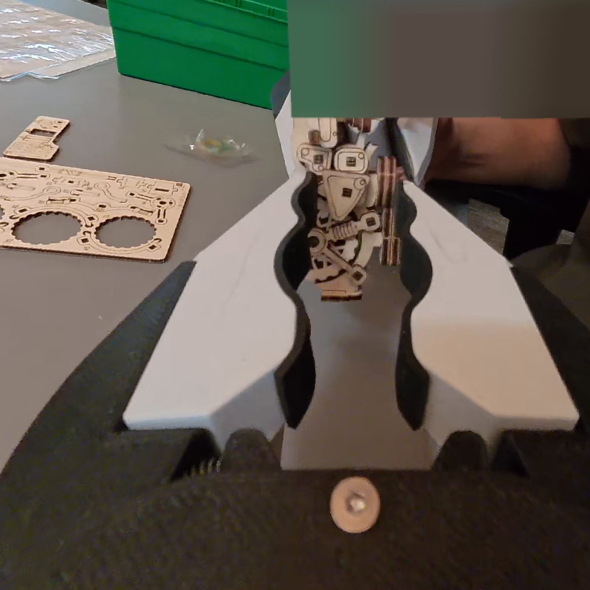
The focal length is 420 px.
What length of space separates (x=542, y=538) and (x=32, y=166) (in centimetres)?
35.9

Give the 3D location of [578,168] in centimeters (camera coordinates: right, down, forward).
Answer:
(26.8, -11.8, 34.4)

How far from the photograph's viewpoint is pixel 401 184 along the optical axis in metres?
0.12

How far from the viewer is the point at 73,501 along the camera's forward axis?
0.07 meters

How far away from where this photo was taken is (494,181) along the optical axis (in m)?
0.36

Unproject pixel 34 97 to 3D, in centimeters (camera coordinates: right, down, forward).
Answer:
(-22.7, -18.1, 39.1)

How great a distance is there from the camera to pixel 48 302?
0.795 ft

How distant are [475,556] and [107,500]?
46 millimetres

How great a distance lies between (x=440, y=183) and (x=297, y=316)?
13.94 inches

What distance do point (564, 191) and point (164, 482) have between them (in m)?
0.42

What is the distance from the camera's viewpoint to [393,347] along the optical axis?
0.26 meters

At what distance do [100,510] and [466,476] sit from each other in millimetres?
46

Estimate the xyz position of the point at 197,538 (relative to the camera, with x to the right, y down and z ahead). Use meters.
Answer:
(-0.010, 0.026, 0.056)

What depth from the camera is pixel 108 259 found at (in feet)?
0.88

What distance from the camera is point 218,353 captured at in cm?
7.9

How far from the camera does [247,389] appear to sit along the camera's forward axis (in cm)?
7.3

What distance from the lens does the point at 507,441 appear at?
63 millimetres
